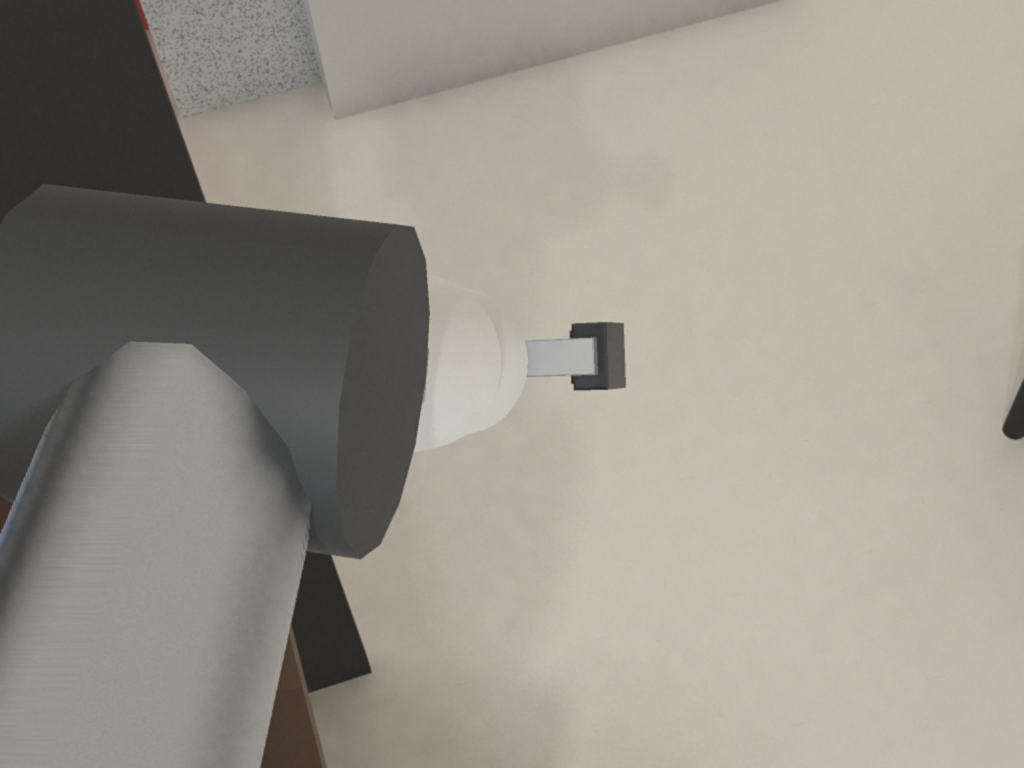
whats closer to the camera point (239, 298) or point (941, 45)
1: point (941, 45)
2: point (239, 298)
Answer:
2
How far is point (25, 54) from me, looking through this camera?
1: 79 cm
2: 55 cm
Answer:
1
For this image, determine the depth of point (295, 200).
1: 200 cm
2: 134 cm
Answer:
1
What's the distance from my viewpoint to point (522, 398)?
1: 284 cm
2: 179 cm
3: 452 cm
Answer:
2
How far away from the viewer does point (684, 426) sit?
1: 319 cm
2: 175 cm
Answer:
2
